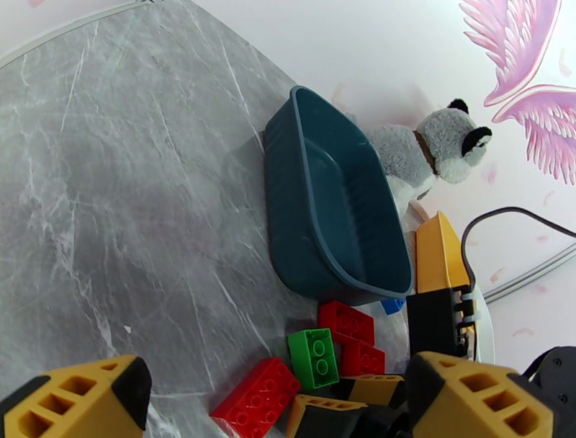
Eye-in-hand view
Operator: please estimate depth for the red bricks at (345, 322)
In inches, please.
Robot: 10.4 inches
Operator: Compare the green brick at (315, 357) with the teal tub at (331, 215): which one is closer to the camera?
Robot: the green brick
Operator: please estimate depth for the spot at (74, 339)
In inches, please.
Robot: 5.1 inches
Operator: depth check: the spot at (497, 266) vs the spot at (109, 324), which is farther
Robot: the spot at (497, 266)
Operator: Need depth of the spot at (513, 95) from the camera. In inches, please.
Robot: 15.6 inches
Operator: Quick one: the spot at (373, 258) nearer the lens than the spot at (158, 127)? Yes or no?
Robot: no
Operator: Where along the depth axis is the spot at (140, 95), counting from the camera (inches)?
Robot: 9.4 inches
